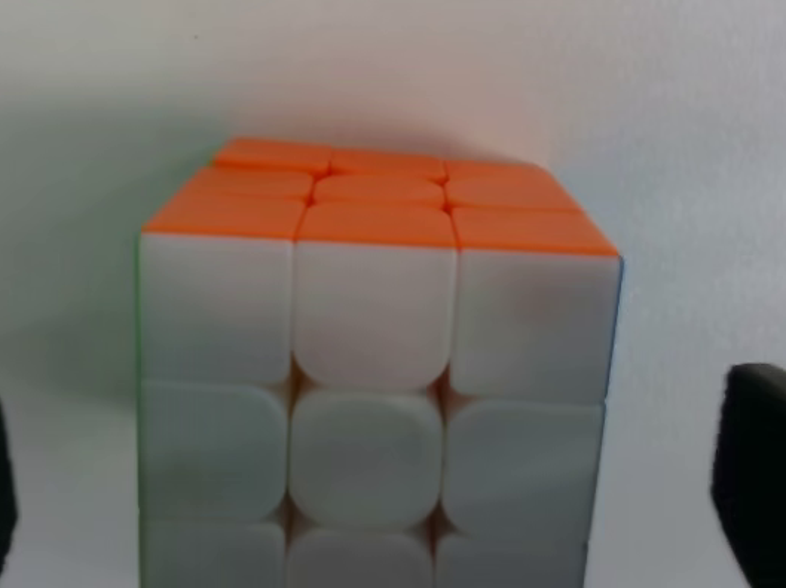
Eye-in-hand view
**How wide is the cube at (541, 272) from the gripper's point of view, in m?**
Around 0.018 metres.

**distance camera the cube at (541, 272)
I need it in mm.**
Around 104 millimetres.

